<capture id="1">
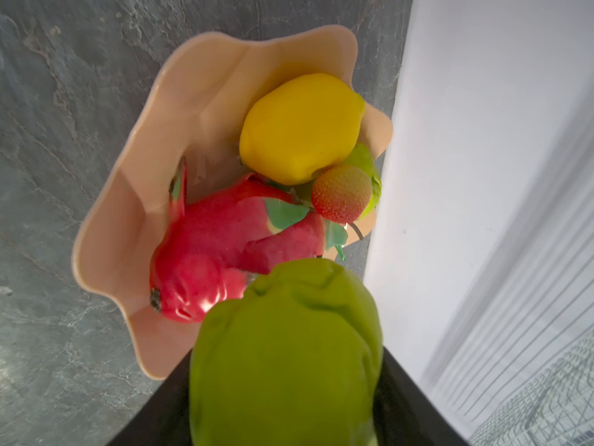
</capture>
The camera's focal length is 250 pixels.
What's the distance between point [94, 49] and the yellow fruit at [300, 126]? 0.117 m
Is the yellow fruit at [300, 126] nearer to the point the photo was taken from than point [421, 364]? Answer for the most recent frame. yes
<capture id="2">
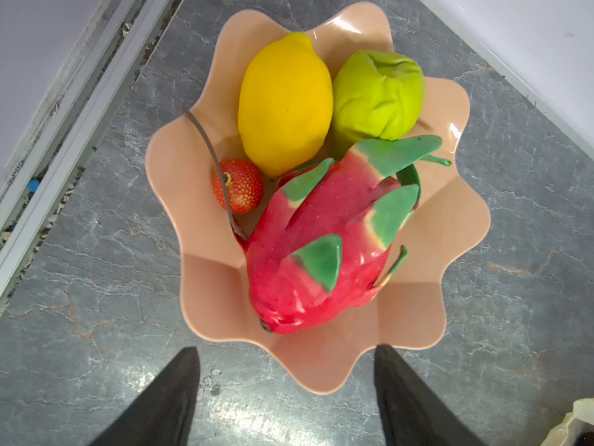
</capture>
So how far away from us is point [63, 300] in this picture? 0.184 m
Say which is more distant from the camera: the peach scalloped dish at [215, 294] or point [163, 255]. point [163, 255]
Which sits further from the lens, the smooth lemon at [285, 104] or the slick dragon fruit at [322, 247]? the smooth lemon
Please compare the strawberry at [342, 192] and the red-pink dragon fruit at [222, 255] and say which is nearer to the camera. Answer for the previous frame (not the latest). the red-pink dragon fruit
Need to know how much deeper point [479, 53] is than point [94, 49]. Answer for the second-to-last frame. 0.155 m
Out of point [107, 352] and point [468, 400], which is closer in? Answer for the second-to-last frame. point [107, 352]
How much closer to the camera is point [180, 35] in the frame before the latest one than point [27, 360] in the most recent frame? 0.027 m
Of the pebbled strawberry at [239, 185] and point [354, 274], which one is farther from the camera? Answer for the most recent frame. the pebbled strawberry at [239, 185]
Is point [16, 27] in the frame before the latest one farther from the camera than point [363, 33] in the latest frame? no
